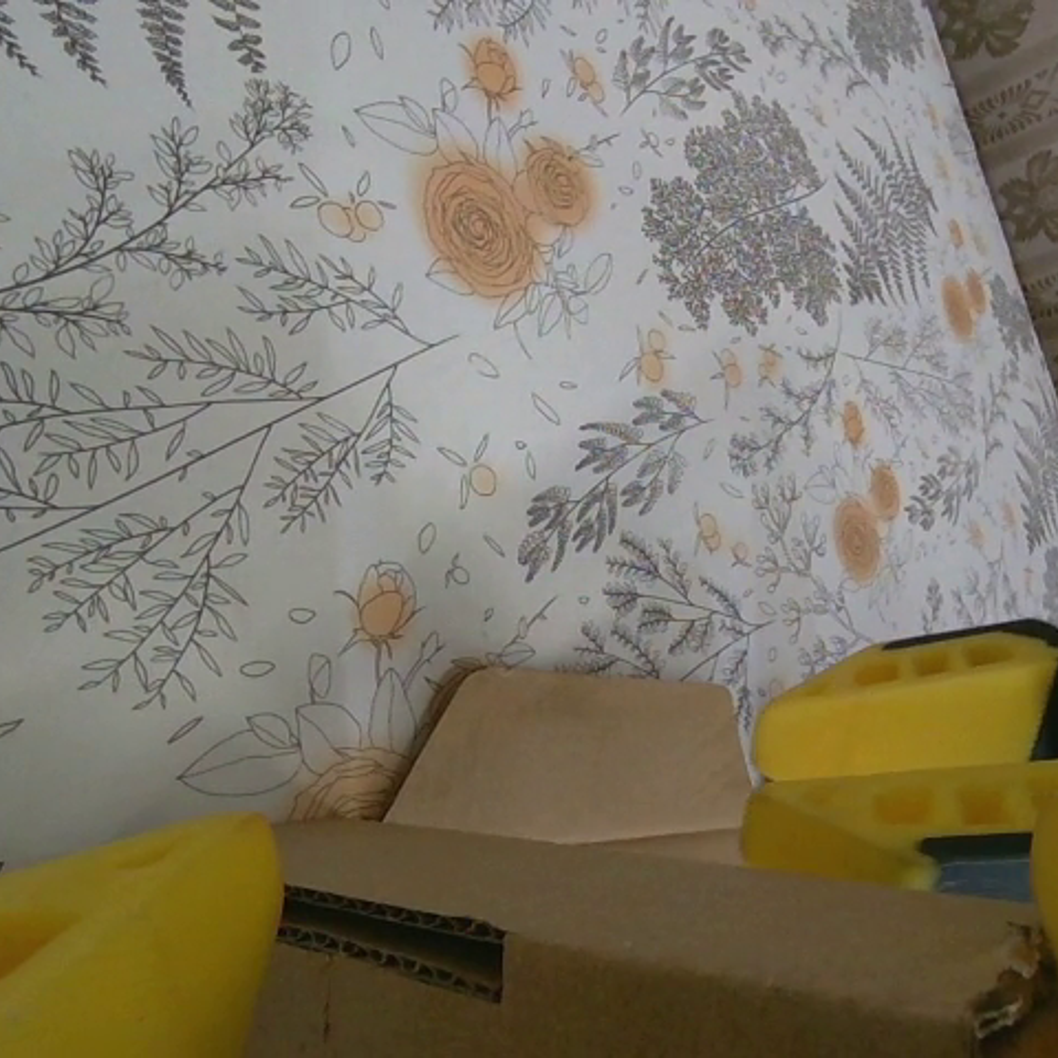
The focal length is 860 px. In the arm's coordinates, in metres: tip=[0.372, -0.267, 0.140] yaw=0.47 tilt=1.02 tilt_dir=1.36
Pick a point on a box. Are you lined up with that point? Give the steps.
Box: pixel (439, 937)
Where the gripper would land, going straight down: (220, 815)
Gap right in the image ≈ -0.007 m (as if seen from straight overhead; perspective puts the point's pixel right of the landing spot)
Gap up in the image ≈ -0.012 m
Image right, in the arm's axes = (cos(yaw), sin(yaw)) = (cos(0.47), sin(0.47)) = (0.892, 0.453)
Image up, in the arm's axes = (-sin(yaw), cos(yaw)) = (-0.453, 0.892)
Move = gap right * image right + gap up * image up = -0.007 * (0.892, 0.453) + (-0.012) * (-0.453, 0.892) = (-0.001, -0.014) m
New position = tip + move = (0.372, -0.267) + (-0.001, -0.014) = (0.371, -0.281) m
Length of the move = sqrt((-0.001)^2 + (-0.014)^2) = 0.014 m
Lined up (within 0.02 m)? 0.014 < 0.02, so yes
